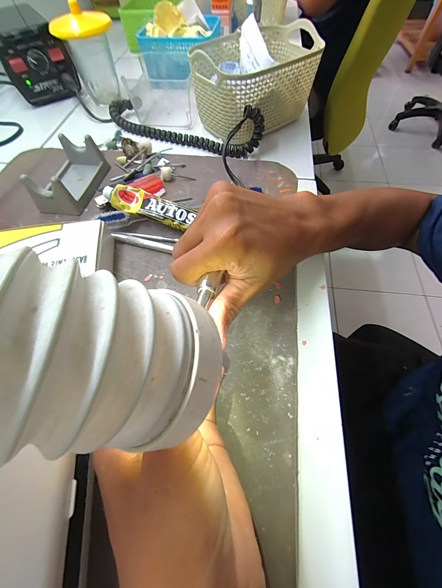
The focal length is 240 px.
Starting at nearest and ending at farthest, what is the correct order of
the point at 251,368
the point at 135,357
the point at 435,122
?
the point at 135,357 < the point at 251,368 < the point at 435,122

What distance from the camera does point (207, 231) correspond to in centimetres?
15.9

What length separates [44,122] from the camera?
1.470 ft

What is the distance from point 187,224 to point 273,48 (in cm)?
34.2

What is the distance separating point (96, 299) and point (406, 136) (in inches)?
90.93

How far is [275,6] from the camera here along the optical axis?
53.1 centimetres

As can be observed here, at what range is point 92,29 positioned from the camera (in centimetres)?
35.1

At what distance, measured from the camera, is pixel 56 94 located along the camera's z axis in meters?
0.42

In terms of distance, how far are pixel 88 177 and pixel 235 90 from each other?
210 mm

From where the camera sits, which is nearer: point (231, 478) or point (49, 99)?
point (231, 478)

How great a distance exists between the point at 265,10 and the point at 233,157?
0.50m

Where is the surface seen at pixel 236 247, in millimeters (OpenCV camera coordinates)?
(10, -29, 149)

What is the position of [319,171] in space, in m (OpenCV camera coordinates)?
(0.590, -0.735, 1.456)

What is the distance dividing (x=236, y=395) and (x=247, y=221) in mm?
125

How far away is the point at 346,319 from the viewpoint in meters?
1.06

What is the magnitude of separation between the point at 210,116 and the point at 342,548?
444mm

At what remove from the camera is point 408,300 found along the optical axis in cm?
105.1

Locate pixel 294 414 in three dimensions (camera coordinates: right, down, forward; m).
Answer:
(0.052, 0.086, 0.172)

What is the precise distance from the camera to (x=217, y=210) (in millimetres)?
154

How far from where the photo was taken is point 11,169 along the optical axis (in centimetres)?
33.4

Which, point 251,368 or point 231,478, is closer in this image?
point 231,478

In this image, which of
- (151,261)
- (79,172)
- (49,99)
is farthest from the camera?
(49,99)
